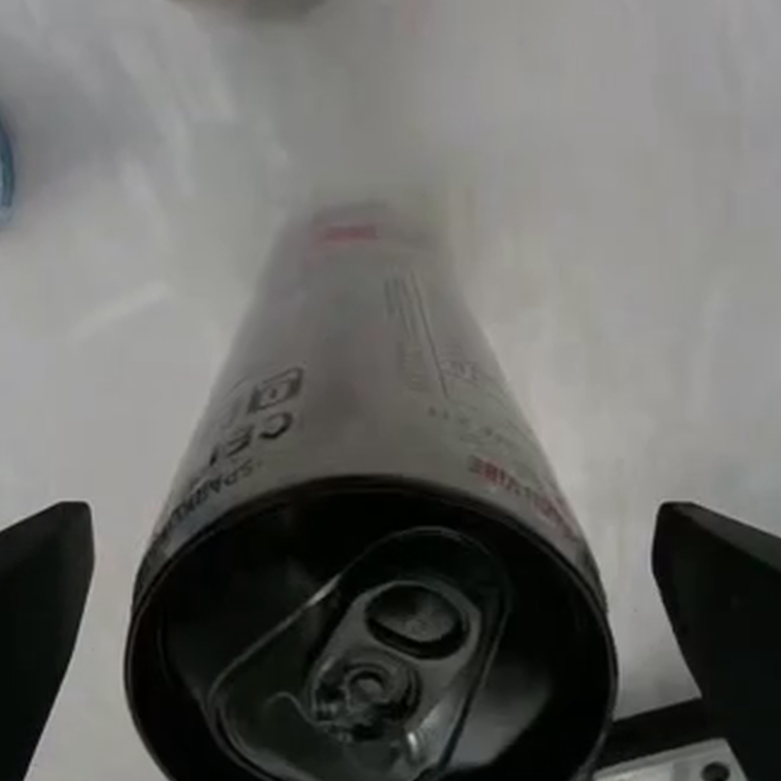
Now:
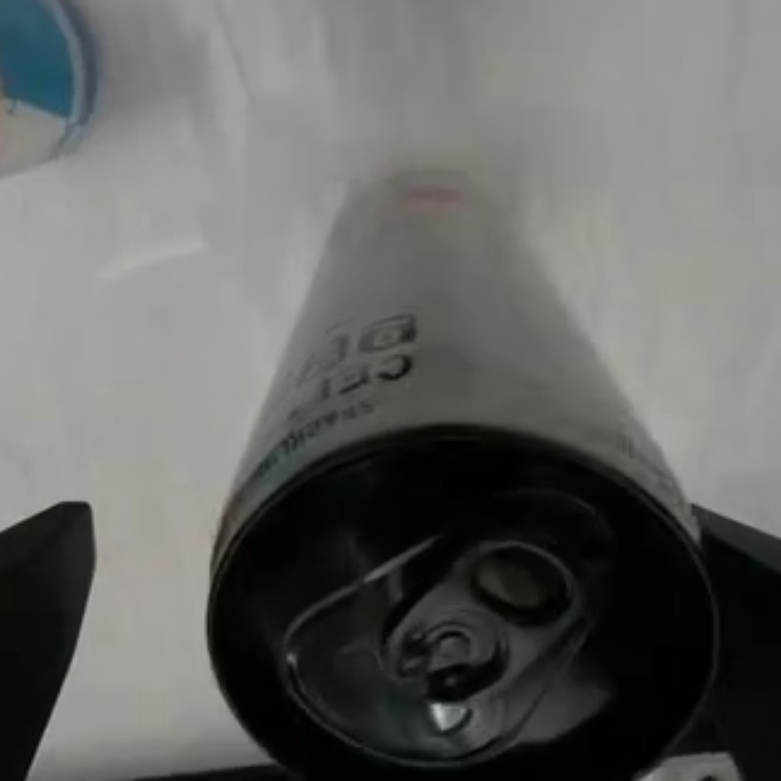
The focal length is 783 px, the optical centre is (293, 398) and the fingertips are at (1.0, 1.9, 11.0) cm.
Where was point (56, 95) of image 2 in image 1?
out of view
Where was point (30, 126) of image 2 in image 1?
out of view
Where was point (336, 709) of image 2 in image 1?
[267, 759]
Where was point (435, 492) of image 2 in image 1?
[331, 535]
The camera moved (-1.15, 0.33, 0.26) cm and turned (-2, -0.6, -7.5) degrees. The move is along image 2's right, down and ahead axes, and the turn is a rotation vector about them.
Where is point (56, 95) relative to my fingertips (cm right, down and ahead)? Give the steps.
Same point in image 1: out of view, so can't triangulate
Depth by eye ≈ 18.8 cm
Right of the camera = (x - centre x) × depth / focal length = (56 - 293) × 18.8 / 783 = -5.7 cm
Down from the camera = (y - centre y) × depth / focal length = (95 - 398) × 18.8 / 783 = -7.3 cm
From the fingertips = (right, down, depth) - fingertips = (-5.7, -7.3, 18.8) - (1.0, 1.9, 11.0) = (-6.7, -9.2, 7.8) cm
Between the fingers? no
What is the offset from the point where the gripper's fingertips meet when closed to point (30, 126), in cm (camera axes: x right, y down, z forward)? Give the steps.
Same point in image 1: out of view, so can't triangulate
Depth by eye ≈ 17.9 cm
Right of the camera = (x - centre x) × depth / focal length = (30 - 293) × 17.9 / 783 = -6.0 cm
Down from the camera = (y - centre y) × depth / focal length = (126 - 398) × 17.9 / 783 = -6.2 cm
From the fingertips = (right, down, depth) - fingertips = (-6.0, -6.2, 17.9) - (1.0, 1.9, 11.0) = (-7.0, -8.1, 6.9) cm
Between the fingers? no
